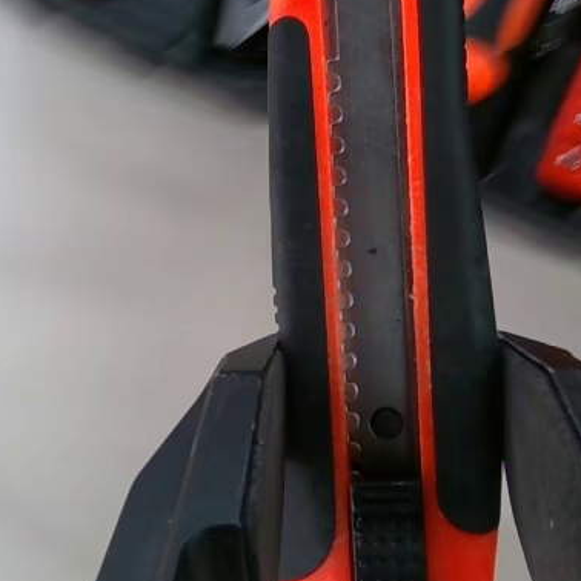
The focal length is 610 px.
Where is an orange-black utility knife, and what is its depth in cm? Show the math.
Pixel: (381, 274)
Edge pixels: (279, 311), (492, 309)
Size in the image = √((492 - 279)² + (311 - 309)²) = 213 px
Actual size ≈ 3.3 cm
Depth = focal length × actual size / size in the image = 610 × 3.3 / 213 = 9.5 cm
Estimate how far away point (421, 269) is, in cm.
9.4
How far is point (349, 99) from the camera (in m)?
0.098
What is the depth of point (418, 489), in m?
0.092
